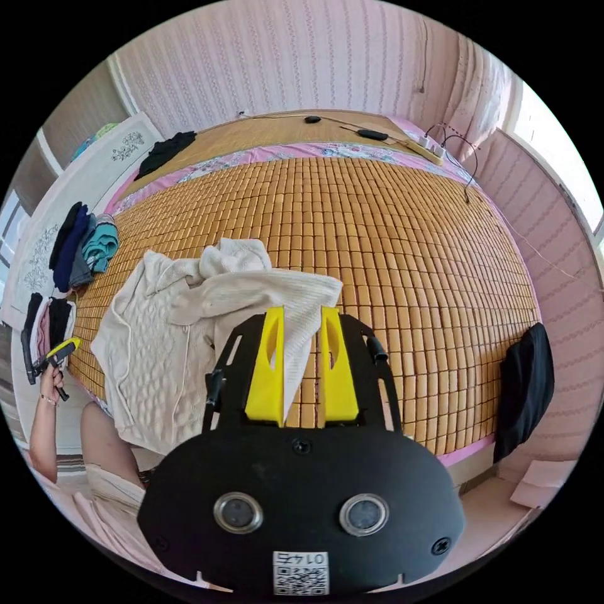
Q: Guess how far the spot at pixel (x=289, y=175) is from the lens.
Options: 49.7 cm | 106.0 cm
A: 49.7 cm
Q: Guess how far the spot at pixel (x=189, y=202) is from the lens.
Options: 50.1 cm | 24.8 cm | 6.1 cm | 12.3 cm
A: 50.1 cm
Q: Guess how far the spot at pixel (x=211, y=235) is from the lens.
Options: 76.4 cm | 42.5 cm | 137.2 cm | 246.4 cm
A: 42.5 cm
Q: Guess how far the spot at pixel (x=170, y=421) is from the lens.
Options: 7.5 cm | 13.9 cm | 25.8 cm | 4.0 cm
A: 25.8 cm
Q: Guess how far the spot at pixel (x=357, y=292) is from the lens.
Options: 50.9 cm | 34.2 cm | 23.0 cm | 15.5 cm
A: 34.2 cm
Q: Guess how far the spot at pixel (x=428, y=318) is from the lens.
Options: 17.9 cm | 31.2 cm
A: 31.2 cm
Q: the camera and the spot at pixel (x=268, y=218) less than 99 cm apart?
Options: Yes | No
A: Yes
